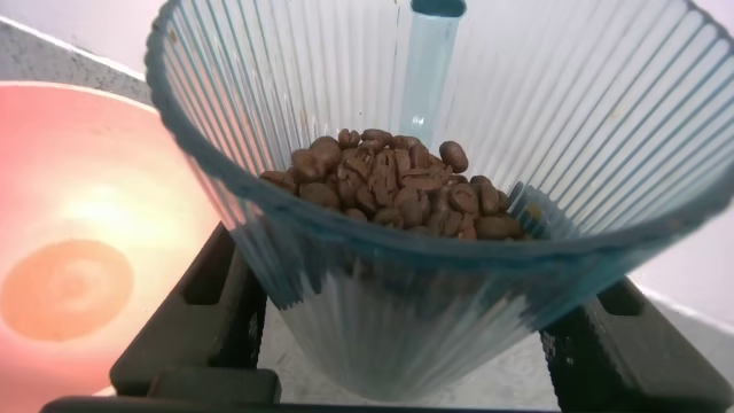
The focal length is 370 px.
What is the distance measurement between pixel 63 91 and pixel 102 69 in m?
0.127

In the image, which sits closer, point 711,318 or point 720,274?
point 720,274

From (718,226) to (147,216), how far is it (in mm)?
447

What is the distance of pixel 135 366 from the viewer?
2.54 inches

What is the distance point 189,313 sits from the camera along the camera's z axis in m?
0.074

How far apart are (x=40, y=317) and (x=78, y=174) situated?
0.237 ft

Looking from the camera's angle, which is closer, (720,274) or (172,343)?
(172,343)

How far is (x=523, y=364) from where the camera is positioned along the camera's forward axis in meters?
0.282

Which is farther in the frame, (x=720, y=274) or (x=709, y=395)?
(x=720, y=274)

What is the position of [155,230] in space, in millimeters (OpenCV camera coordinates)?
(-118, 11, 209)

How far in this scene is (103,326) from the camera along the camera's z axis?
0.601ft

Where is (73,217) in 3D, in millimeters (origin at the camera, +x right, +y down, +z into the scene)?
(-155, 4, 196)

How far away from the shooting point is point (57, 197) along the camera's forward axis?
0.631 feet

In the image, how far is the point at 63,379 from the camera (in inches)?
6.46

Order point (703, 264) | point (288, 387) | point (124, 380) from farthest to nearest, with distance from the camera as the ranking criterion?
point (703, 264) > point (288, 387) > point (124, 380)

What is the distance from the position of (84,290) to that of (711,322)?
1.953ft

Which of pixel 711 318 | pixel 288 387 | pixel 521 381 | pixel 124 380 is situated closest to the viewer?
pixel 124 380

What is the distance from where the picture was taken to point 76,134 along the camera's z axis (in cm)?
18.2

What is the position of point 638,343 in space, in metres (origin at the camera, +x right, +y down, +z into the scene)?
(0.053, 0.026, 0.071)

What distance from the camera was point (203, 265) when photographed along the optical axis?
0.085 m

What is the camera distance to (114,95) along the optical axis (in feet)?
0.591

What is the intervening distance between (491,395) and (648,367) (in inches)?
8.50

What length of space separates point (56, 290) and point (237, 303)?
165 millimetres
